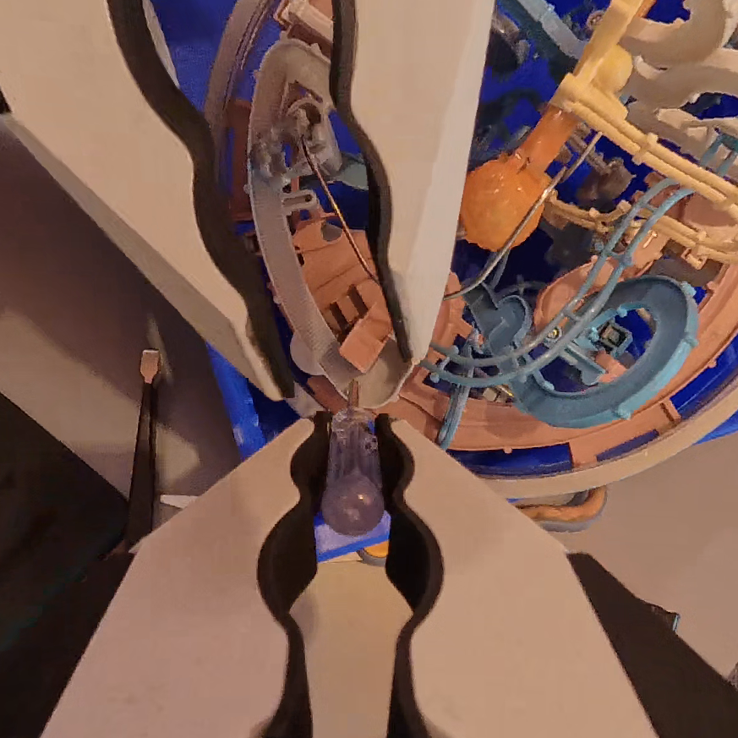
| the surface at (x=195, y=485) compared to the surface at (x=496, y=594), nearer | the surface at (x=496, y=594) |
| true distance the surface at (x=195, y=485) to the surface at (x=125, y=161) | 0.201 metres |
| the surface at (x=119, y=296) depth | 0.297 metres |
